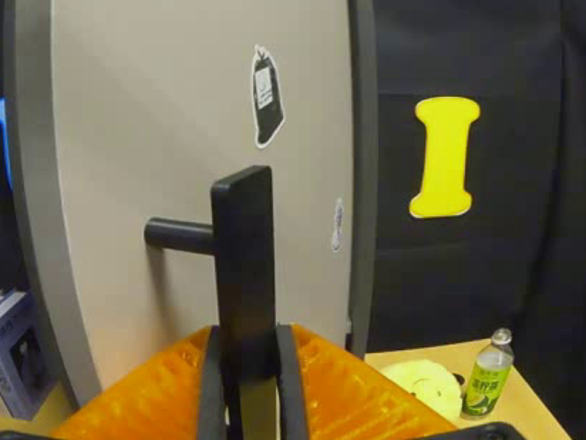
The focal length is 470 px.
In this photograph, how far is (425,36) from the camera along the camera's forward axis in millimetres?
900

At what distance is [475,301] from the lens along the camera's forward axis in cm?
115.7

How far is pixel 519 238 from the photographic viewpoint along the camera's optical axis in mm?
1105

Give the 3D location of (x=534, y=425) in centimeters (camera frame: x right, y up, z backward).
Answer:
(39.9, -41.3, -63.2)

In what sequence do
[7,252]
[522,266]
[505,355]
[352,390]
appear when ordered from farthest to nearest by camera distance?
1. [522,266]
2. [7,252]
3. [505,355]
4. [352,390]

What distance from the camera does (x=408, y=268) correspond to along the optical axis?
1.093 meters

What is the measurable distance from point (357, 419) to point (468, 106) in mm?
1004

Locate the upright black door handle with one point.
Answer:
(245, 269)

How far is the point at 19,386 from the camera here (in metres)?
0.624

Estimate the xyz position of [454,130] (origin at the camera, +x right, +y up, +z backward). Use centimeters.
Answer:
(36.5, 21.6, -98.4)

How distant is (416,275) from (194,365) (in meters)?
1.034

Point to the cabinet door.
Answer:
(185,71)

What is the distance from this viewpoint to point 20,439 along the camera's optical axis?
7.3cm

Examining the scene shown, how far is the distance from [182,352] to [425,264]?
1027 mm

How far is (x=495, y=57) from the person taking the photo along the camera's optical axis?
933 mm

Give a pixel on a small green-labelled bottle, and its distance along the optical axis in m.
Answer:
(488, 376), 0.674 m

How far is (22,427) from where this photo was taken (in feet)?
2.040

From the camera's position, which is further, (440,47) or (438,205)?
(438,205)

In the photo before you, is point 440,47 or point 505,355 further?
point 440,47

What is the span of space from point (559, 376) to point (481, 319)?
313 millimetres
